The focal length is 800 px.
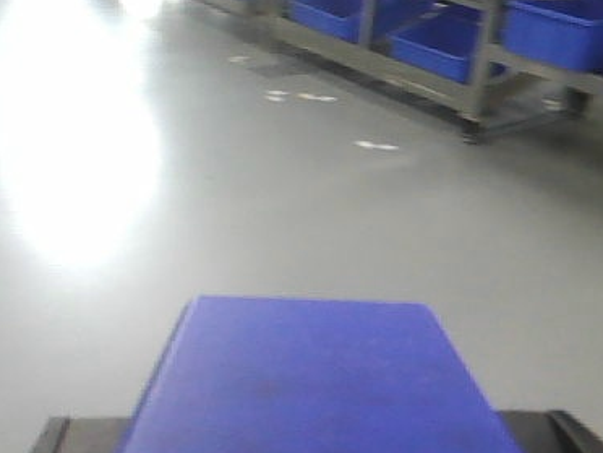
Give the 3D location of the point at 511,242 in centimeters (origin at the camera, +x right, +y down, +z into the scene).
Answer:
(61.7, 4.8, 236.5)

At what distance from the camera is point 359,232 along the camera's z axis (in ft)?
7.73

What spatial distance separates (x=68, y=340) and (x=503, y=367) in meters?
0.97

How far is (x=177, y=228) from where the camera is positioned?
2.31 meters

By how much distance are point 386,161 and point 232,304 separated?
2777 mm

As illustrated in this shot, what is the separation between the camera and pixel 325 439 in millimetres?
84

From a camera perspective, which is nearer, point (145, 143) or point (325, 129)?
point (145, 143)

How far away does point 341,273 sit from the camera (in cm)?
213.6

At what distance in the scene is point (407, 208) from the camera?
2.54 m

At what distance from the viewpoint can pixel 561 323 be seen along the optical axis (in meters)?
1.99

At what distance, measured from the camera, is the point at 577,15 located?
2.97m

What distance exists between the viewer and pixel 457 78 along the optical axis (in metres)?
3.15

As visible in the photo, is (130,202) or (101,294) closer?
(101,294)

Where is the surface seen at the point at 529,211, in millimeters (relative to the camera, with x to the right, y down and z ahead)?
(726, -47, 2568)

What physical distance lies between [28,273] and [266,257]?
2.016 ft

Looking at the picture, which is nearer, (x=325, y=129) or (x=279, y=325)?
(x=279, y=325)

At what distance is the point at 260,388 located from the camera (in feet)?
0.31

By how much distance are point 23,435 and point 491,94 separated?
2201 mm

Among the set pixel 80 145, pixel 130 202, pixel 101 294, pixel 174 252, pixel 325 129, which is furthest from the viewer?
pixel 325 129

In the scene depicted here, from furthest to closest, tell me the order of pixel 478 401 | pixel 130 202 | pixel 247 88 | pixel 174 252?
pixel 247 88
pixel 130 202
pixel 174 252
pixel 478 401

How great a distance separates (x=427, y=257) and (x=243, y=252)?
0.51 metres

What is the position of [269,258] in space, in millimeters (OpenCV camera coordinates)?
(-87, 88, 2184)

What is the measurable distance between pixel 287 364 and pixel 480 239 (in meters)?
2.33
